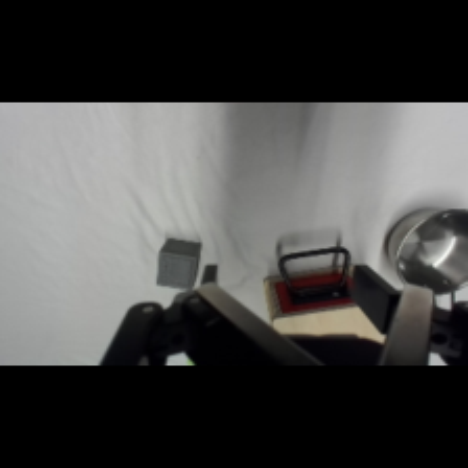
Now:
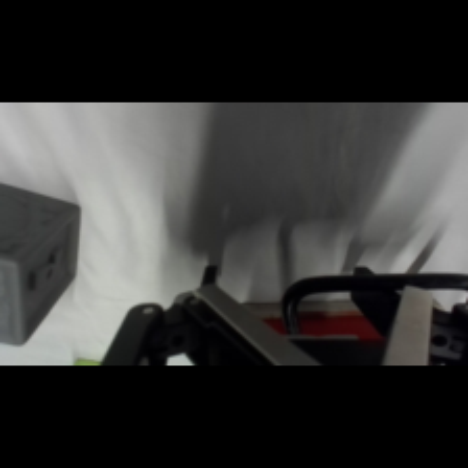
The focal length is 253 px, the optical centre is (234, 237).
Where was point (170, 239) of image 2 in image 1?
[231, 249]
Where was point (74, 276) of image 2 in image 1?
[196, 269]
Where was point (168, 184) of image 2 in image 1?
[229, 229]
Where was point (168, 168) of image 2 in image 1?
[229, 223]
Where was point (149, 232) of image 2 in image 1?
[223, 247]
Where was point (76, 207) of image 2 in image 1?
[198, 241]
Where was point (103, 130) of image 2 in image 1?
[209, 215]
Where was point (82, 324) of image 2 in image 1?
hidden
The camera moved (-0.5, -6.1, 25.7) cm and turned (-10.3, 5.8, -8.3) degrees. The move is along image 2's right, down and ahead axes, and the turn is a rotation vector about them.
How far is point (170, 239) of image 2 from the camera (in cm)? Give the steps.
Same point in image 1: (231, 249)
Lens distortion: small
Without the rotation = (231, 249) rotated by (10.3, -5.8, 8.3) degrees = (207, 201)
Disparity in y = 201 - 239 = -38 px
Pixels from centre = 201 - 237 = -36 px
Depth = (focal length * move down - pixels from centre * move ahead) / disparity = (253 * (-6.1) - (-36) * 25.7) / (-38) = (-1543.3 - (-925.2)) / (-38) = -618.1 / (-38) = 16.3 cm
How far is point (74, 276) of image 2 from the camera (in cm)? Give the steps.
Same point in image 1: (196, 269)
Lens distortion: small
Without the rotation = (196, 269) rotated by (10.3, -5.8, 8.3) degrees = (169, 216)
Disparity in x = 169 - 74 = 95 px
Pixels from centre = 169 - 234 = -65 px
Depth = (focal length * move right - pixels from centre * move ahead) / disparity = (253 * (-0.5) - (-65) * 25.7) / 95 = (-126.5 - (-1670.5)) / 95 = 1544 / 95 = 16.3 cm
